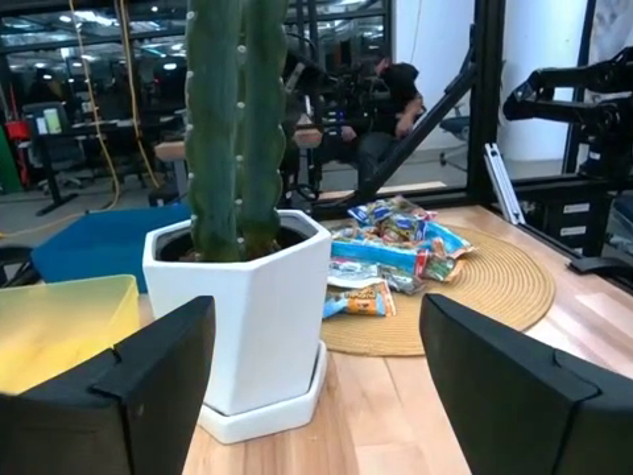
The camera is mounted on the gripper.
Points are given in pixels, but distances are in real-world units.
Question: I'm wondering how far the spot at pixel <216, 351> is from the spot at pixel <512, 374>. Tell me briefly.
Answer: 249 mm

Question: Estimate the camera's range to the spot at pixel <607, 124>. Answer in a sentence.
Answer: That's 788 mm.

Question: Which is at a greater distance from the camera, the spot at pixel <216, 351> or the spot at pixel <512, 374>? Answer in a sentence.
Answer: The more distant is the spot at pixel <216, 351>.

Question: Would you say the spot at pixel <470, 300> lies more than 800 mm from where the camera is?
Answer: no

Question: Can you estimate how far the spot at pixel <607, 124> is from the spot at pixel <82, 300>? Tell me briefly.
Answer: Straight line: 879 mm.

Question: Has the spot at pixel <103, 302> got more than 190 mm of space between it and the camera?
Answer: yes

